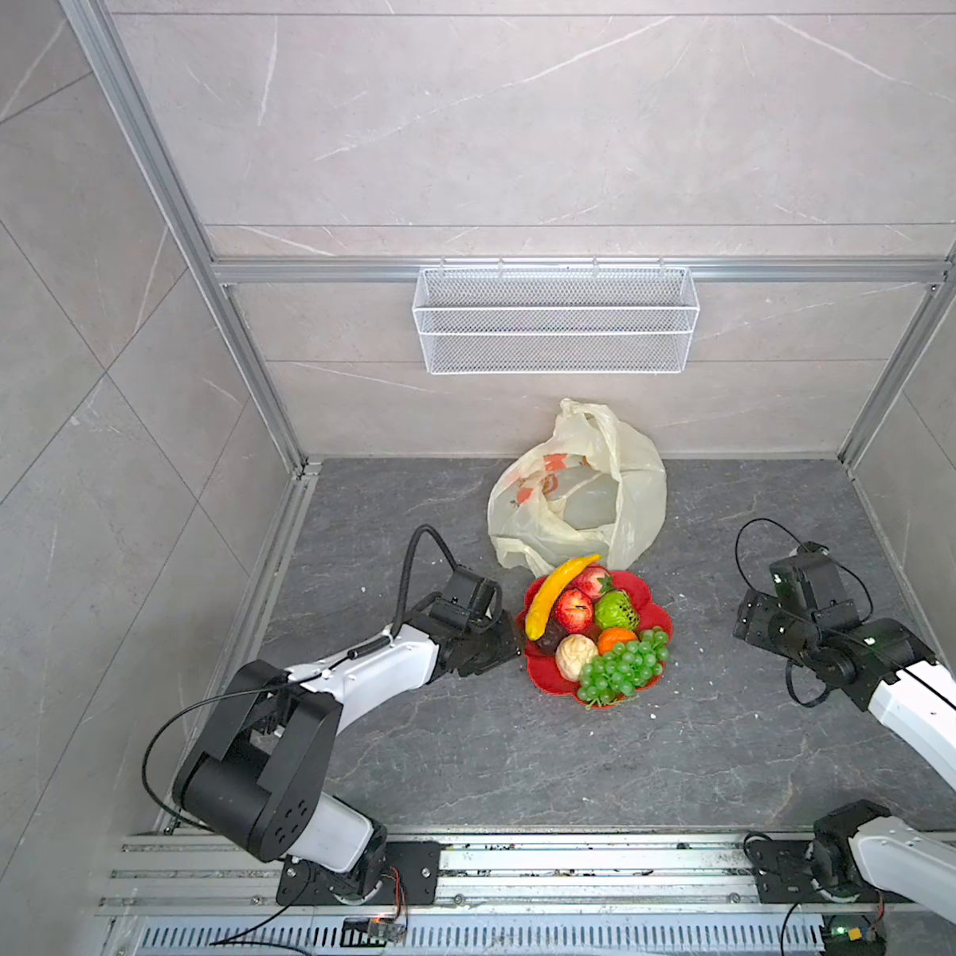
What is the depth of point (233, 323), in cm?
98.3
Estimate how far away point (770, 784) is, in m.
0.828
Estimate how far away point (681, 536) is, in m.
1.106
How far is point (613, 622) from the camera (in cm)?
92.6
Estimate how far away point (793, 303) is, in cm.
99.8
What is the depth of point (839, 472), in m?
1.253
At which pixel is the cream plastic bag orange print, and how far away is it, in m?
(594, 488), 1.172 m
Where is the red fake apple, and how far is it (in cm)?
(574, 612), 92.7 cm
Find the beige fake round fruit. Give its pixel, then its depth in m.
(571, 654), 0.875 m
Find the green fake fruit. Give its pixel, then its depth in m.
(615, 609), 0.926 m
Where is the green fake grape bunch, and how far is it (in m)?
(620, 673), 0.829 m
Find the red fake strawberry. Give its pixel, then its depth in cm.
(595, 581), 94.6 cm
